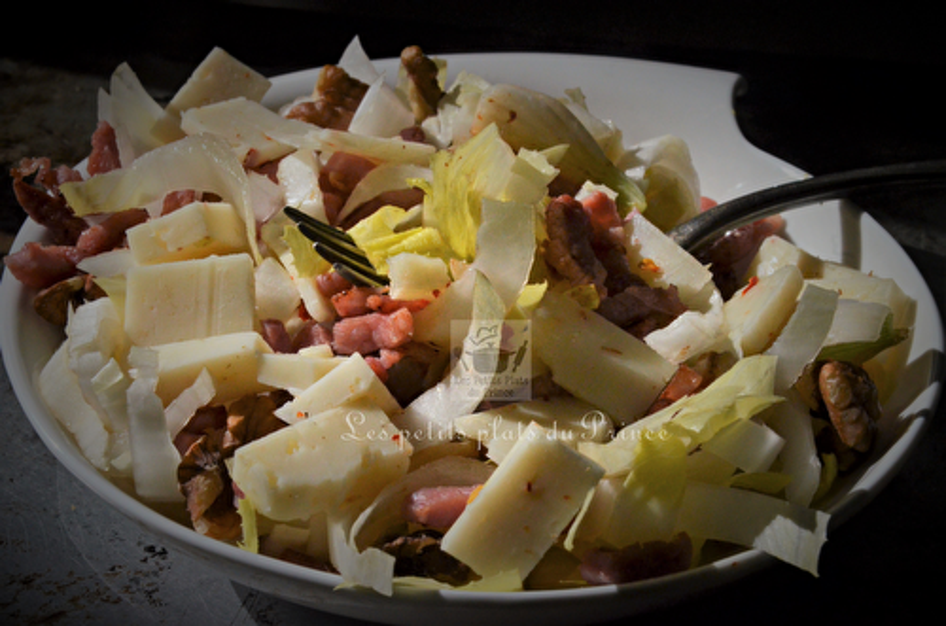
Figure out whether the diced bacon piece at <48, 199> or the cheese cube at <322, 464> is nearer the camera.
The cheese cube, by the look of it.
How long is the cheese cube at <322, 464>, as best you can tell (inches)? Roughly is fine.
That's around 1 in.
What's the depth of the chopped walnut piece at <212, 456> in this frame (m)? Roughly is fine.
I'd say 0.20 m.
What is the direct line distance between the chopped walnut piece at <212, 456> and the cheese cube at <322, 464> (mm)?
About 22 mm.
